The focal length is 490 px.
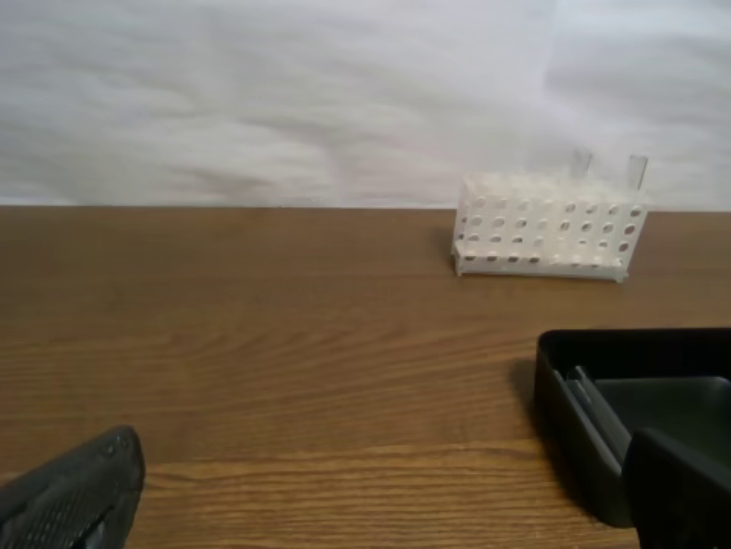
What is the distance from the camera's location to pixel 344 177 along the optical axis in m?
0.620

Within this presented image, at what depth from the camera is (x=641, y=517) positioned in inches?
3.46

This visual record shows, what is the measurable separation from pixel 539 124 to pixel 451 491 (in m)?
0.477

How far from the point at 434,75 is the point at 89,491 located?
0.565 metres

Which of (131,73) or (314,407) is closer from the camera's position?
(314,407)

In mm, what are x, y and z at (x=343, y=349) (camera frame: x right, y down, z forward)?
(-17, 60, 394)

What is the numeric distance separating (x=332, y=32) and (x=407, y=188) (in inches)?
7.95

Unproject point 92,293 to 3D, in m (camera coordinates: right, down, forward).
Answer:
(-0.244, 0.017, 0.447)

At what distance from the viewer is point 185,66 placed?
540 millimetres

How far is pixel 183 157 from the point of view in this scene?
0.591 meters

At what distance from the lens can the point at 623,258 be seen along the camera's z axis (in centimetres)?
49.6

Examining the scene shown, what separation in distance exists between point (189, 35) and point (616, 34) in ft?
1.566

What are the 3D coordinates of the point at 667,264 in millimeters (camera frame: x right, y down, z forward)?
(344, -11, 546)

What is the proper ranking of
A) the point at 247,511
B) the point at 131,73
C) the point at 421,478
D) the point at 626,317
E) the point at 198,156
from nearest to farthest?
1. the point at 247,511
2. the point at 421,478
3. the point at 626,317
4. the point at 131,73
5. the point at 198,156

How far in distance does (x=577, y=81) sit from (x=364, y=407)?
18.81 inches

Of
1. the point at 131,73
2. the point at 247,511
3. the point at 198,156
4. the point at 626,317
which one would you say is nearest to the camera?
the point at 247,511

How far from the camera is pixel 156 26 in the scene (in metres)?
0.519

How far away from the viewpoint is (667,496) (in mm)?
80

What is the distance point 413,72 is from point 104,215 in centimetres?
39.6

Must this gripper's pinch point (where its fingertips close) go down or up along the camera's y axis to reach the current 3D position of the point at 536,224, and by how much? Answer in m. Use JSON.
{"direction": "up", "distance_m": 0.085}

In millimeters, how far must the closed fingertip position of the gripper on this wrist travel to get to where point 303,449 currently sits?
228

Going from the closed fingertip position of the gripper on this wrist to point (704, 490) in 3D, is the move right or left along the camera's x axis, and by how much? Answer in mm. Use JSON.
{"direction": "right", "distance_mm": 48}

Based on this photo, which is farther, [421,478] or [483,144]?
[483,144]

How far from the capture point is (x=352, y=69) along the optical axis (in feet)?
1.820

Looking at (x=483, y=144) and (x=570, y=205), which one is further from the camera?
(x=483, y=144)

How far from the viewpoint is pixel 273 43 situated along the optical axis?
53.5cm

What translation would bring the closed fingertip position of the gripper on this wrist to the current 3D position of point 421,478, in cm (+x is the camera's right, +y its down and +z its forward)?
(3.0, 8.6, 19.7)
